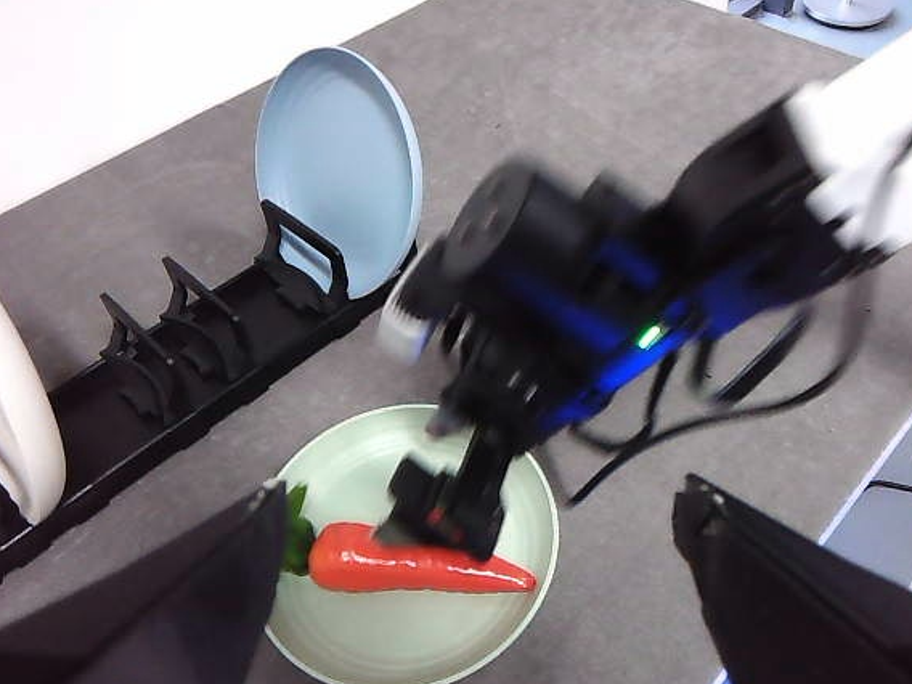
Increasing the gripper's distance from the cream-white plate @ (384, 643) requires a lateral move to the right.
Best lateral move for the gripper to line up with the carrot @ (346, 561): left.
